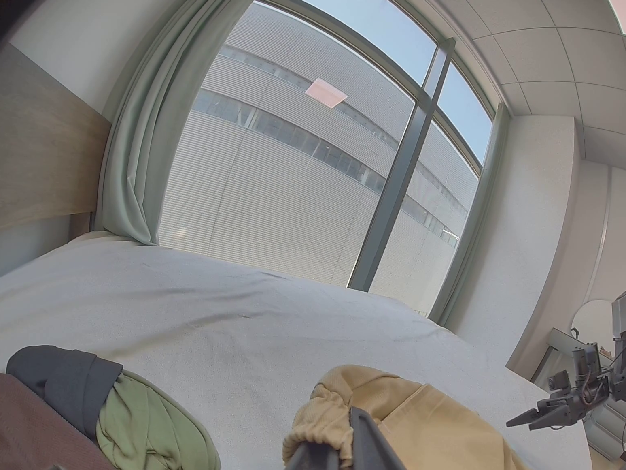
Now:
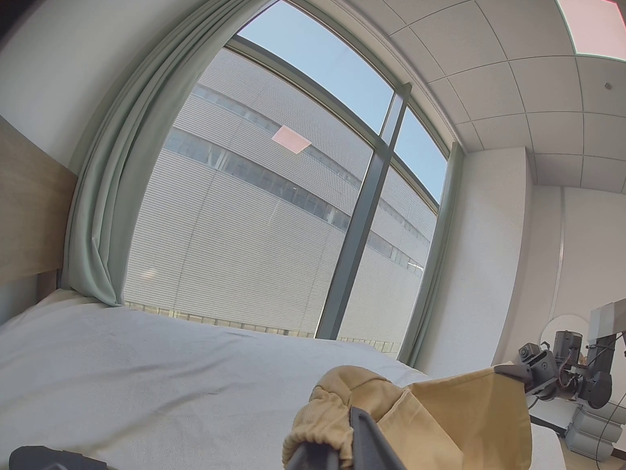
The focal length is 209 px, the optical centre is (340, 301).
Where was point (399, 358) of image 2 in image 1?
[429, 317]
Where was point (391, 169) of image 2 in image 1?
[433, 125]
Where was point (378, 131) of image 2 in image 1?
[421, 83]
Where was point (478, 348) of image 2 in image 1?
[509, 319]
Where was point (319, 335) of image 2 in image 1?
[351, 287]
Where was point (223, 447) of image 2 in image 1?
[255, 363]
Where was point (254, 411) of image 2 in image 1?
[289, 336]
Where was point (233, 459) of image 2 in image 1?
[265, 376]
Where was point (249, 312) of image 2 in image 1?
[283, 257]
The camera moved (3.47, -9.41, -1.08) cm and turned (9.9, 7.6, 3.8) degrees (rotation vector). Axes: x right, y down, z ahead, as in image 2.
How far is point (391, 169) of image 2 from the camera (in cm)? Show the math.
In image 1: (433, 125)
Lens distortion: too large to triangulate
Estimated depth ≈ 166.6 cm
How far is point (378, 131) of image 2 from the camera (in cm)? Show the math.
In image 1: (421, 83)
Lens distortion: too large to triangulate
Estimated depth ≈ 154.9 cm
